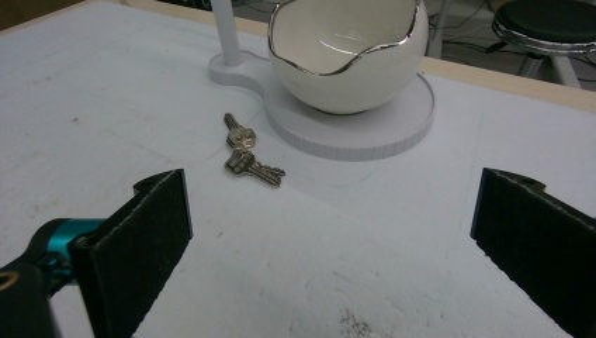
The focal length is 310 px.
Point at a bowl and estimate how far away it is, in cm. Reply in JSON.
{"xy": [349, 44], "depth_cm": 30.6}
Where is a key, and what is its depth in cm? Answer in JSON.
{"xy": [241, 140], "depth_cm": 27.4}
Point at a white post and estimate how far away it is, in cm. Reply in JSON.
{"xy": [232, 59], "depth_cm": 34.5}
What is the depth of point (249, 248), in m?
0.208
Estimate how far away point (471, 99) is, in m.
0.314
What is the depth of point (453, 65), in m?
0.391
